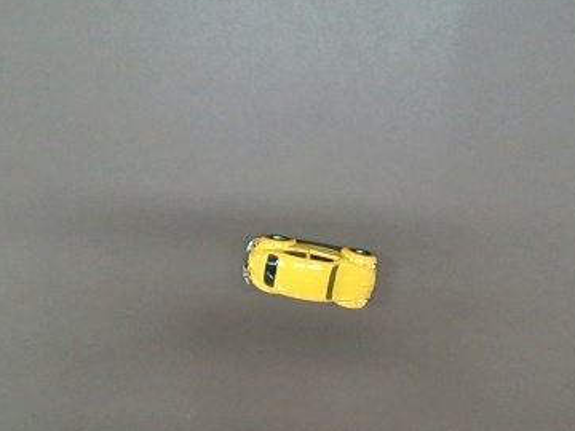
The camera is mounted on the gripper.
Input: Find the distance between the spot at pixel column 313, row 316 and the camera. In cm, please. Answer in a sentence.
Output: The spot at pixel column 313, row 316 is at a depth of 53.1 cm.
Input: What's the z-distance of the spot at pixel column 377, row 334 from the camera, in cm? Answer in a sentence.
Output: Measured from the camera, the spot at pixel column 377, row 334 is 53.1 cm away.
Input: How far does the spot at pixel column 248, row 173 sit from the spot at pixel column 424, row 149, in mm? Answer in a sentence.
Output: A straight line from the spot at pixel column 424, row 149 to the spot at pixel column 248, row 173 would be 144 mm long.
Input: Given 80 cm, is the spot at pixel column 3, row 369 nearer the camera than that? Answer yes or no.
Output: Yes.
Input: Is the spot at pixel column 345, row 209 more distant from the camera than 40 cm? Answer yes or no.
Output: Yes.
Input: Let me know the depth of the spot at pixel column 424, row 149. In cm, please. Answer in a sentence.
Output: The range from the camera to the spot at pixel column 424, row 149 is 50.2 cm.
